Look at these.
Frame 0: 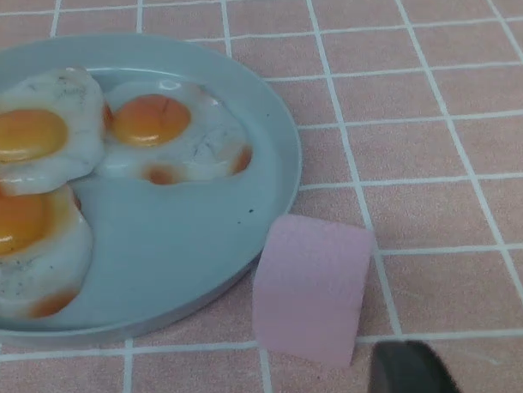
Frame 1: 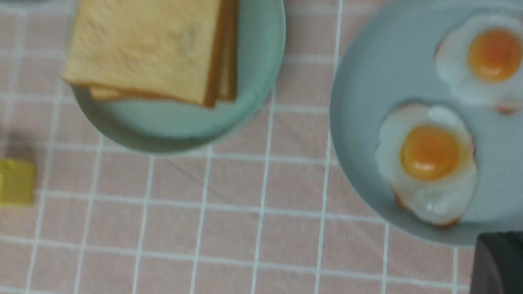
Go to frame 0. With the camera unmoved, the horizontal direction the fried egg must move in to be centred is right.
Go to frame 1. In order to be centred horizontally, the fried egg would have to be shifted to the left.
